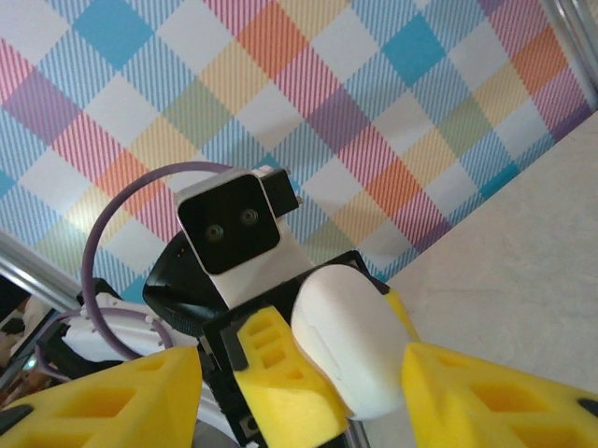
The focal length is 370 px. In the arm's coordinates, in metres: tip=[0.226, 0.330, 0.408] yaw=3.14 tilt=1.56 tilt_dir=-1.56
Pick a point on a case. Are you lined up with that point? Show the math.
Case: pixel (360, 341)
Going straight down, the gripper lands at: (347, 404)
Error right in the image ≈ 0.013 m
Error up in the image ≈ 0.007 m
Image right, in the arm's axes = (cos(yaw), sin(yaw)) = (cos(3.14), sin(3.14)) = (-1.000, 0.002)
Image up, in the arm's axes = (-sin(yaw), cos(yaw)) = (-0.002, -1.000)
Move = error right * image right + error up * image up = 0.013 * (-1.000, 0.002) + 0.007 * (-0.002, -1.000) = (-0.013, -0.007) m
Goal = tip + move = (0.226, 0.330) + (-0.013, -0.007) = (0.213, 0.323) m
Distance to move = sqrt((-0.013)^2 + (-0.007)^2) = 0.015 m
Lined up (within 0.02 m)? 0.015 < 0.02, so yes
